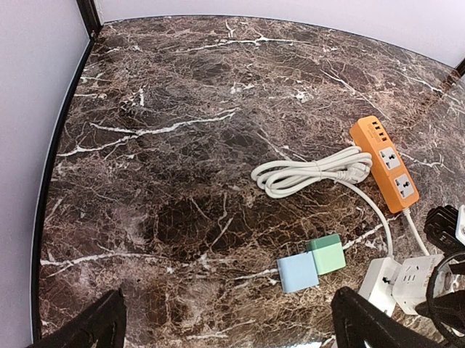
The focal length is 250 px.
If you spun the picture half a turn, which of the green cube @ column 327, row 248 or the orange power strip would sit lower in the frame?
the orange power strip

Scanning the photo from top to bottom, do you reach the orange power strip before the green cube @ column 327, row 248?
yes

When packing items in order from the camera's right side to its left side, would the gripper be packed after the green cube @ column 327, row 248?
yes

